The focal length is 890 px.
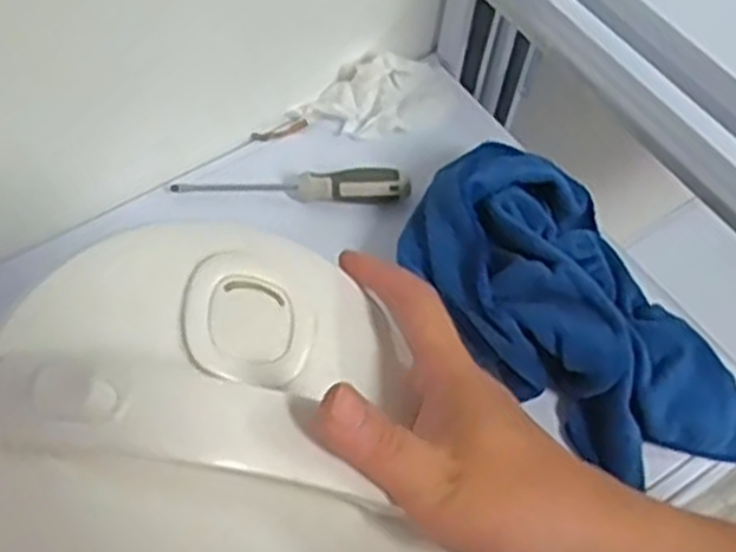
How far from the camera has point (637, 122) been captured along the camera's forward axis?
65.7 centimetres

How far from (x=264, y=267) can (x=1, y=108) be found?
1.286ft

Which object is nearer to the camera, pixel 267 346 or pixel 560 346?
pixel 267 346

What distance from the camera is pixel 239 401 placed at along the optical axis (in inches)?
12.81

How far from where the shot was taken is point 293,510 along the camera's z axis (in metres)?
0.349

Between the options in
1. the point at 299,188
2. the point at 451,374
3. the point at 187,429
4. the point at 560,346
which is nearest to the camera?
the point at 187,429

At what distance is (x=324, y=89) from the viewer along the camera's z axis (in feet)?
2.479

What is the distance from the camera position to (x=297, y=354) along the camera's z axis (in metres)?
0.379

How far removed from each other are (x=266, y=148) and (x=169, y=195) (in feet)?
0.313

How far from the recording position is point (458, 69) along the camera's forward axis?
80.3 cm

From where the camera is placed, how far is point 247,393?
327mm

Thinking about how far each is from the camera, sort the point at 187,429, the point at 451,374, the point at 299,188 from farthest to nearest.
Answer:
the point at 299,188 → the point at 451,374 → the point at 187,429

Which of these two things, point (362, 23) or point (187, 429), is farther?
point (362, 23)

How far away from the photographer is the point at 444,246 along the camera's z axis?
621 mm

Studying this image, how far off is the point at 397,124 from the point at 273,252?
0.371 meters

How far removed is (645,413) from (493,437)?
286 mm

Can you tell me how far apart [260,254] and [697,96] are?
1.362ft

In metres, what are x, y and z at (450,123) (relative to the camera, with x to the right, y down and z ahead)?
(0.069, -0.128, 0.751)

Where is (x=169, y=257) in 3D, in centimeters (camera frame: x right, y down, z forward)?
(-8.5, -0.8, 37.4)

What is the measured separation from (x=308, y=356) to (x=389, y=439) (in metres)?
0.067

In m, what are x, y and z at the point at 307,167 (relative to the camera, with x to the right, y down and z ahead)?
(-0.050, -0.090, 0.731)

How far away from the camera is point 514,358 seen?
0.592 meters

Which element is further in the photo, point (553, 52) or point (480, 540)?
point (553, 52)
